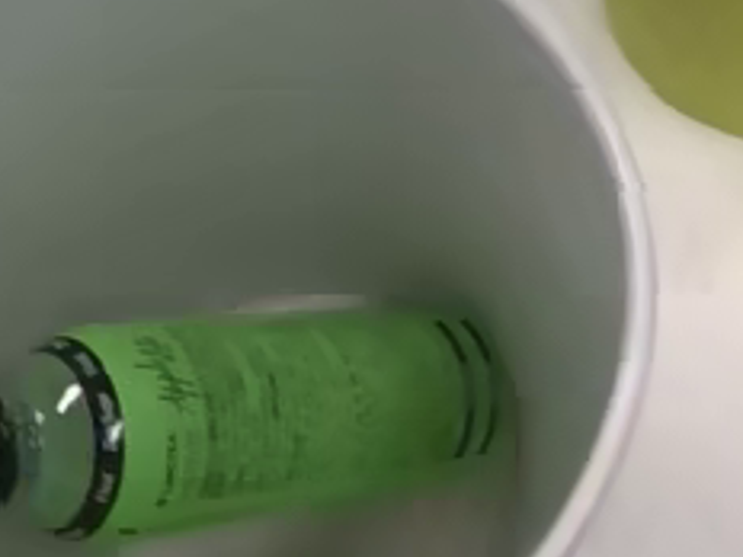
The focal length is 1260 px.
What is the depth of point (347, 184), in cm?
41.8
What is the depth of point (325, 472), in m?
0.393
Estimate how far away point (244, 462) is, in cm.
36.9
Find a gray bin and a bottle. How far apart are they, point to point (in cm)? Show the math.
Gray bin: pixel (562, 136), depth: about 29.6 cm
Bottle: pixel (228, 427), depth: about 36.4 cm
Offset across the image: about 11.8 cm
Depth offset = 36.4 - 29.6 = 6.8 cm
Straight-line distance = sqrt(offset across the image^2 + depth offset^2) = sqrt(11.8^2 + 6.8^2) = 13.6 cm
